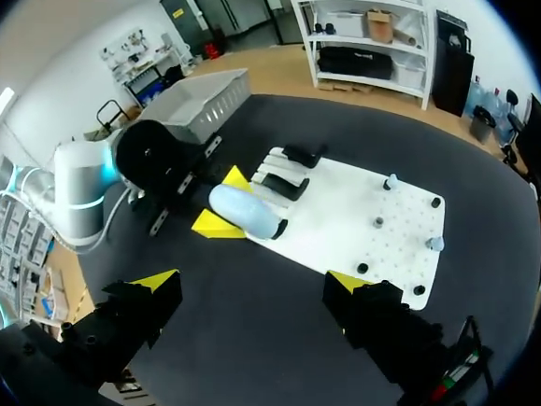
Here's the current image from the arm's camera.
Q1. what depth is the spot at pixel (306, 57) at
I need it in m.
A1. 2.227 m

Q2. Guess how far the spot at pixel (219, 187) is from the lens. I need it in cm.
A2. 14.6 cm

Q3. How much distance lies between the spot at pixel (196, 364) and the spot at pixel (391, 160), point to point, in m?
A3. 0.416 m

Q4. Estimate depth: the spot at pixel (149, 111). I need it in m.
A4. 0.506 m

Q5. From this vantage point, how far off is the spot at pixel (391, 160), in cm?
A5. 26.6 cm

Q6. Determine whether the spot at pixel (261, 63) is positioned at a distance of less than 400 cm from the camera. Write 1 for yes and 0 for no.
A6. 1

